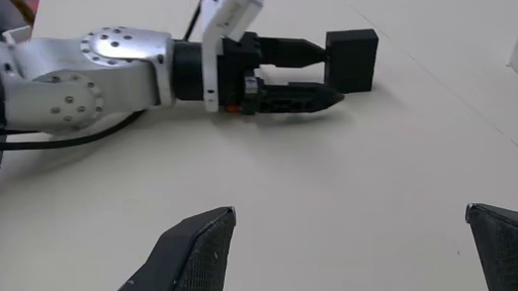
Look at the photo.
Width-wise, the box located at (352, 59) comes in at 5 cm.
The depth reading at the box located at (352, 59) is 36 cm.
